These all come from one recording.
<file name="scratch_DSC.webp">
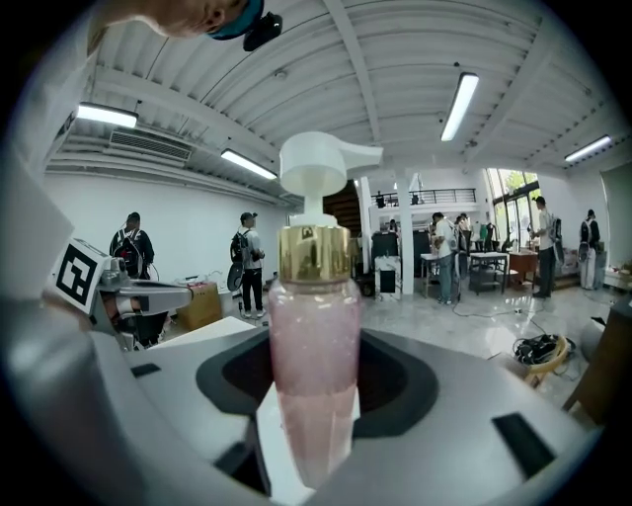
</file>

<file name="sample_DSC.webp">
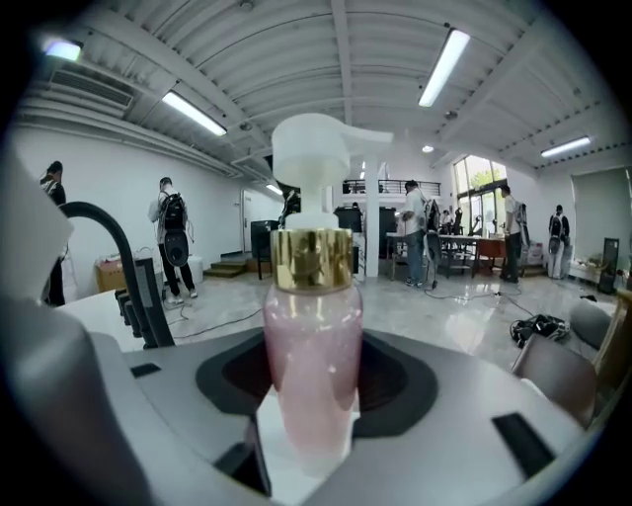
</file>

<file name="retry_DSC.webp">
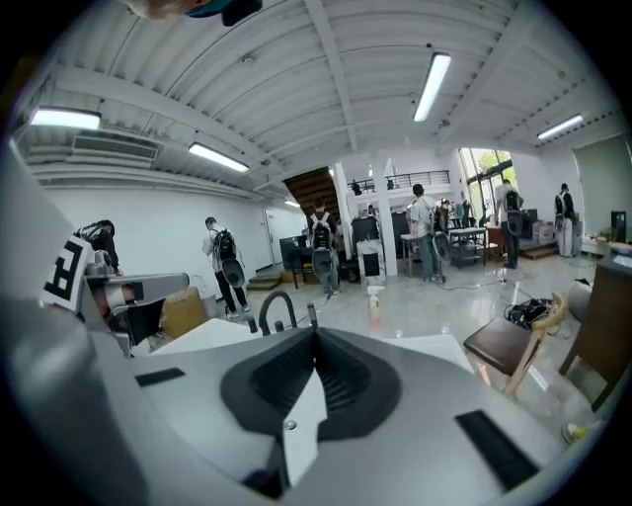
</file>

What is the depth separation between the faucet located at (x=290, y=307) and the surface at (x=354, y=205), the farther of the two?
Something like 3.68 m.
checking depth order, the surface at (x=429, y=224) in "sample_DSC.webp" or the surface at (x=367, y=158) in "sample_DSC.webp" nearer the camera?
Going with the surface at (x=429, y=224) in "sample_DSC.webp".
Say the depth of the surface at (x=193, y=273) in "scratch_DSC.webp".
It's 2.37 m away.
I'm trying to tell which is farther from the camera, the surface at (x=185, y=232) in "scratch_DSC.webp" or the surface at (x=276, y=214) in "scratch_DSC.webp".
The surface at (x=276, y=214) in "scratch_DSC.webp" is the farther one.
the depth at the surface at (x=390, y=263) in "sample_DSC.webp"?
2.75 m.
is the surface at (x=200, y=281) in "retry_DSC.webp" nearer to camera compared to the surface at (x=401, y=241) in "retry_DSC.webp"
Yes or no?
yes
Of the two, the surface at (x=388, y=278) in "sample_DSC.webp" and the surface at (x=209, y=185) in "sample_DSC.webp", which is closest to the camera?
Closer: the surface at (x=388, y=278) in "sample_DSC.webp"
